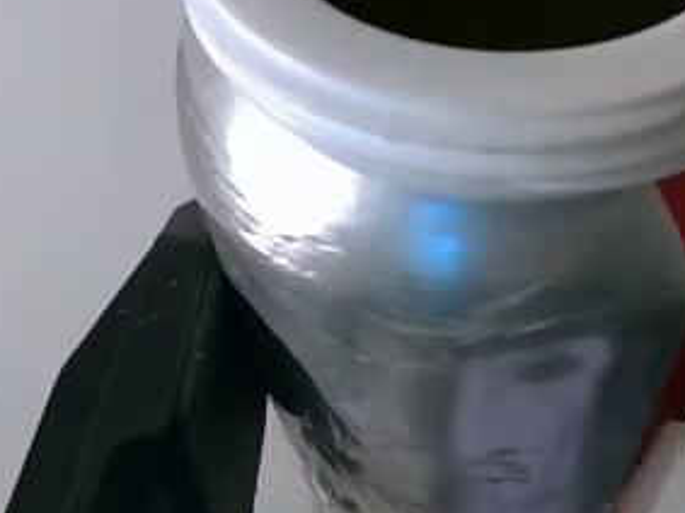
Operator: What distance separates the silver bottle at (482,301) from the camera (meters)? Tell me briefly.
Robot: Measured from the camera, the silver bottle at (482,301) is 0.073 m away.
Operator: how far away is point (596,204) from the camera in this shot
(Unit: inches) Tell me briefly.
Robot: Seen from the camera, point (596,204) lies at a depth of 2.6 in.
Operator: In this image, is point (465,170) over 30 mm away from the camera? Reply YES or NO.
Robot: YES.
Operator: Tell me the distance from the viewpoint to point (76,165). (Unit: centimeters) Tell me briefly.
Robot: In this image, the depth of point (76,165) is roughly 44.1 cm.
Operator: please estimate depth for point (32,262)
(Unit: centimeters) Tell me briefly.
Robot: The camera sees point (32,262) at a depth of 44.7 cm.
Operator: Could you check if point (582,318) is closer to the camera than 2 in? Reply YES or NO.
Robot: NO.
